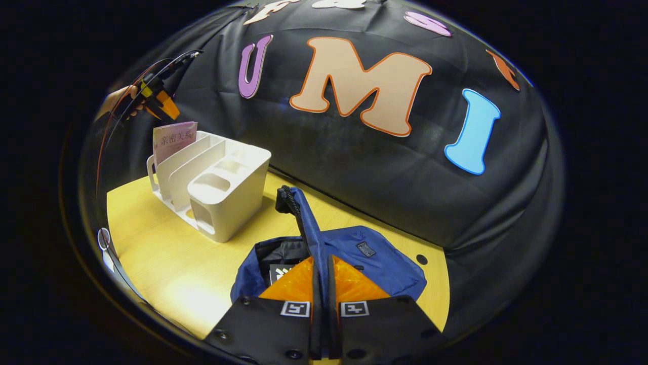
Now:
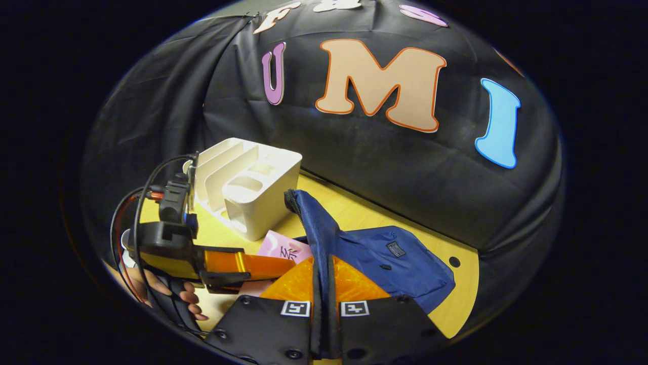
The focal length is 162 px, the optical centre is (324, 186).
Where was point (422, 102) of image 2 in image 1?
[399, 107]
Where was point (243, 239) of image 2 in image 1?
[211, 240]
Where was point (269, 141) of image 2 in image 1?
[237, 136]
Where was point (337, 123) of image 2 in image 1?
[309, 122]
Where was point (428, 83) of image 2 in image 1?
[408, 89]
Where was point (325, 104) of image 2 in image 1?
[299, 101]
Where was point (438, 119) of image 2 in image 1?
[412, 124]
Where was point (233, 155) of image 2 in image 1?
[199, 150]
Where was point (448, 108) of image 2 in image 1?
[424, 114]
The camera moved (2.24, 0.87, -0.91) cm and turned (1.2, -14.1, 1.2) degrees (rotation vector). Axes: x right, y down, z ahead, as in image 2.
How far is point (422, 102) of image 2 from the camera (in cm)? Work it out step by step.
In image 1: (399, 107)
Lens distortion: too large to triangulate
Depth by eye ≈ 30.4 cm
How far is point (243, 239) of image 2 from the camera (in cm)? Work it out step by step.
In image 1: (211, 240)
Lens distortion: too large to triangulate
Depth by eye ≈ 35.8 cm
